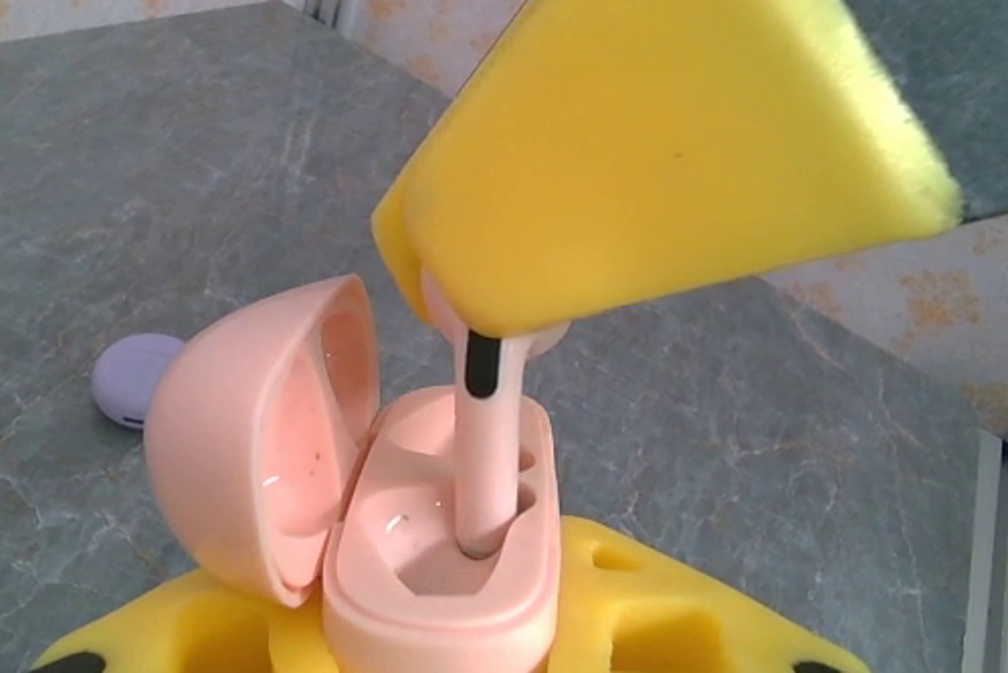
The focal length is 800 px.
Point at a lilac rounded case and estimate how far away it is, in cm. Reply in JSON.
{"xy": [132, 380], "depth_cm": 34.6}
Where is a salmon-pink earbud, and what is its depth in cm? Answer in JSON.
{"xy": [485, 435], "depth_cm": 7.4}
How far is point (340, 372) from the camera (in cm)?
9.0
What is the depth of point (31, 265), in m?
0.409
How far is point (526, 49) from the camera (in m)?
0.062
